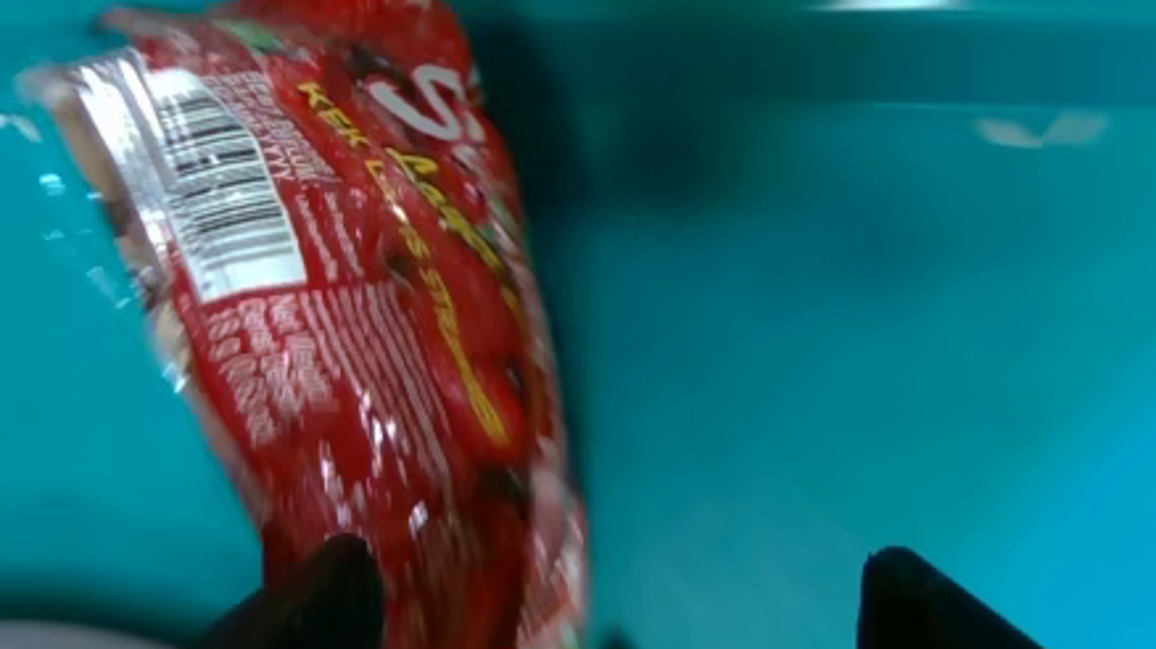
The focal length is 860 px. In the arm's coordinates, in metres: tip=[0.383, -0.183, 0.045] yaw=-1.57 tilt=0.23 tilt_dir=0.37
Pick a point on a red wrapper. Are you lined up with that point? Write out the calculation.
Red wrapper: pixel (289, 146)
Going straight down, the gripper lands at: (641, 417)
Error right in the image ≈ -0.038 m
Error up in the image ≈ 0.047 m
Image right, in the arm's axes = (cos(yaw), sin(yaw)) = (cos(-1.57), sin(-1.57)) = (0.001, -1.000)
Image up, in the arm's axes = (-sin(yaw), cos(yaw)) = (1.000, 0.001)
Move = error right × image right + error up × image up = -0.038 × (0.001, -1.000) + 0.047 × (1.000, 0.001) = (0.047, 0.038) m
Target = tip + move = (0.383, -0.183) + (0.047, 0.038) = (0.430, -0.145) m
Length of the move = √(0.047² + 0.038²) = 0.060 m
Lined up (within 0.02 m)? 0.060 ≥ 0.02, so no
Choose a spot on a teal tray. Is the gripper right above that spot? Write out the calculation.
Teal tray: pixel (1004, 241)
Going straight down, the gripper lands at: (641, 417)
Error right in the image ≈ 0.054 m
Error up in the image ≈ 0.031 m
Image right, in the arm's axes = (cos(yaw), sin(yaw)) = (cos(-1.57), sin(-1.57)) = (0.001, -1.000)
Image up, in the arm's axes = (-sin(yaw), cos(yaw)) = (1.000, 0.001)
Move = error right × image right + error up × image up = 0.054 × (0.001, -1.000) + 0.031 × (1.000, 0.001) = (0.031, -0.054) m
Target = tip + move = (0.383, -0.183) + (0.031, -0.054) = (0.414, -0.237) m
Length of the move = √(0.031² + (-0.054)²) = 0.062 m
Lined up (within 0.02 m)? 0.062 ≥ 0.02, so no
